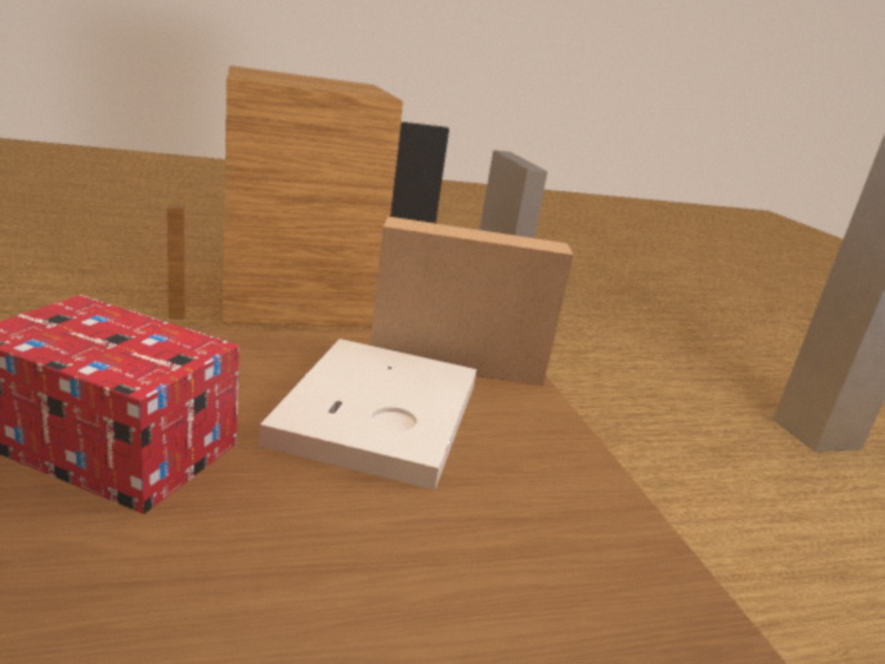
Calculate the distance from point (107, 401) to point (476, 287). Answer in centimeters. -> 37.8 cm
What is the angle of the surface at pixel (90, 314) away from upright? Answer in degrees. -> 90 degrees
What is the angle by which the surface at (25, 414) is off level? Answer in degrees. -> 90 degrees
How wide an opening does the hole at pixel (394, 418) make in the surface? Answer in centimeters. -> 4.1 cm
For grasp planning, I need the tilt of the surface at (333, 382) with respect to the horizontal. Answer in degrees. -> 0 degrees
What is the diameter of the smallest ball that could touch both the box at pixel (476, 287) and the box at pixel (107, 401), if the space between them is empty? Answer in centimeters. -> 20.9 cm
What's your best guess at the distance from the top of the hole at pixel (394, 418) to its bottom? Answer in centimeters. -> 0.5 cm
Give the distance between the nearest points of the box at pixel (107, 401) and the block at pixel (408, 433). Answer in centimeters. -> 1.8 cm
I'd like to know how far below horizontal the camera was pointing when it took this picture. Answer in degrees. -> 23 degrees
